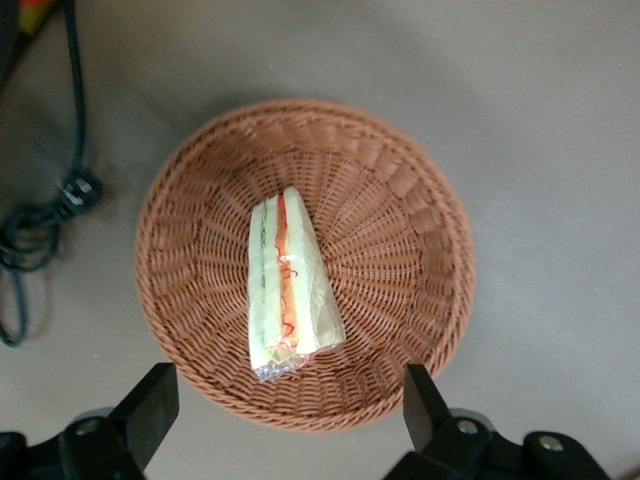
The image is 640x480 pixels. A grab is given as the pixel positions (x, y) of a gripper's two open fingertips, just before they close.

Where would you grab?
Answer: [[52, 179], [104, 217]]

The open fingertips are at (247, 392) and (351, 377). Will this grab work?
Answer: No

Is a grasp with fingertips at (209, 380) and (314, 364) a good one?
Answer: No

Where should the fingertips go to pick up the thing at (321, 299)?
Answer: [[228, 324], [337, 301]]

